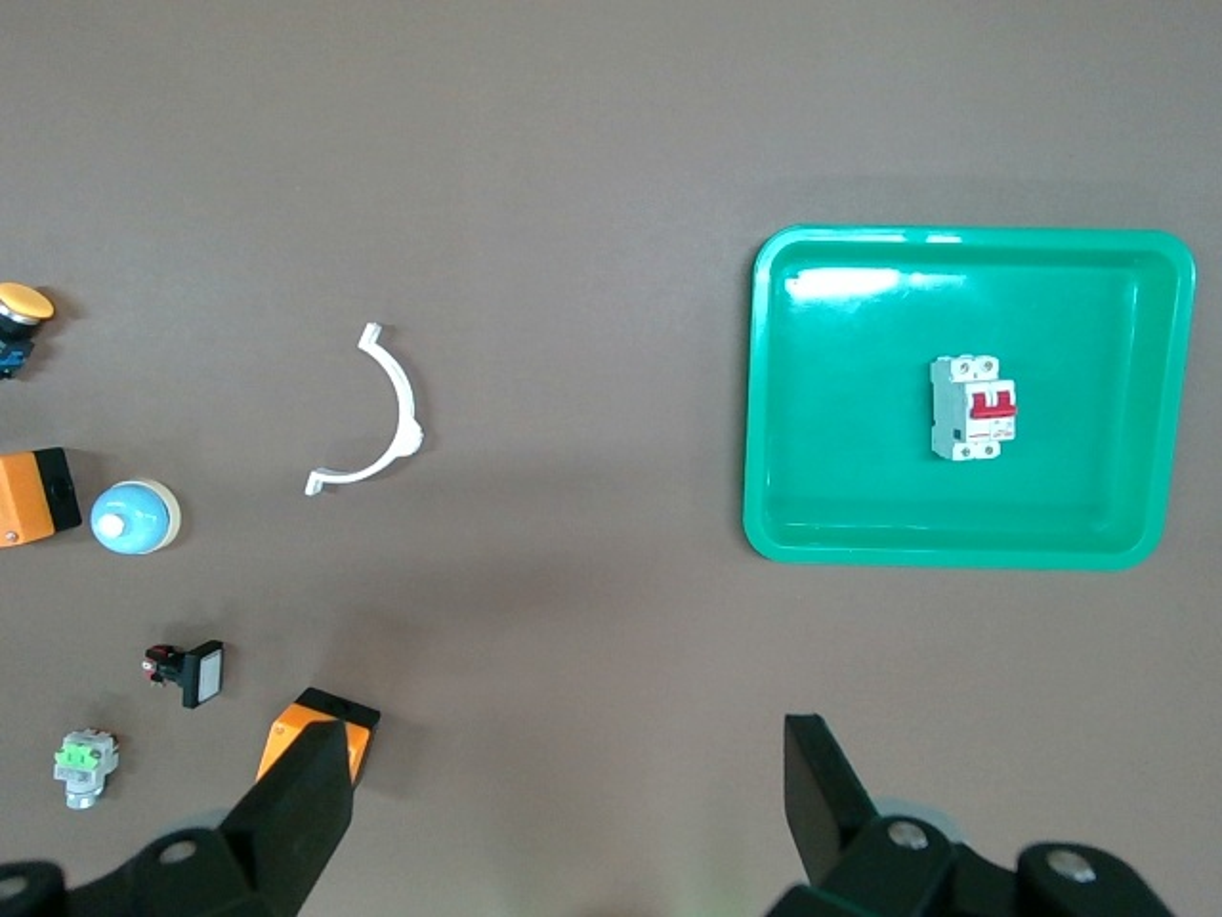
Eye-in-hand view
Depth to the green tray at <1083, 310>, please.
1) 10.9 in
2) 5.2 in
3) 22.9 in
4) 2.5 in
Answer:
3
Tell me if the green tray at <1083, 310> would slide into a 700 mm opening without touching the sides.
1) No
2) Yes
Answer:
2
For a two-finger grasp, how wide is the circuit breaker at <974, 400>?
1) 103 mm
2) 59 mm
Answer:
2
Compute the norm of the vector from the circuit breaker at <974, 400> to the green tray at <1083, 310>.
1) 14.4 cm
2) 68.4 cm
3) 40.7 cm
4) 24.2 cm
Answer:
1
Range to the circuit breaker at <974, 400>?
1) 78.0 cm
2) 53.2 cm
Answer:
2
